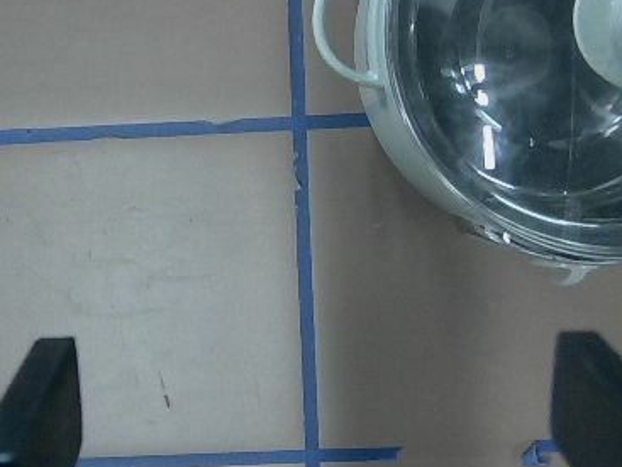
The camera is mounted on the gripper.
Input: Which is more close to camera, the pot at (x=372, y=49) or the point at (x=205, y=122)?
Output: The pot at (x=372, y=49)
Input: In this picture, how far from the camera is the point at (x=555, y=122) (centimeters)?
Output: 43.3 cm
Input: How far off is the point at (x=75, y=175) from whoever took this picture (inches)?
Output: 20.9 in
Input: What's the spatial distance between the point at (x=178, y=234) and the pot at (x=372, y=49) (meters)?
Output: 0.193 m
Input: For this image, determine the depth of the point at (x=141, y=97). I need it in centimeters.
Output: 52.8 cm
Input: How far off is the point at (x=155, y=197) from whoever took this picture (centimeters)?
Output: 53.5 cm
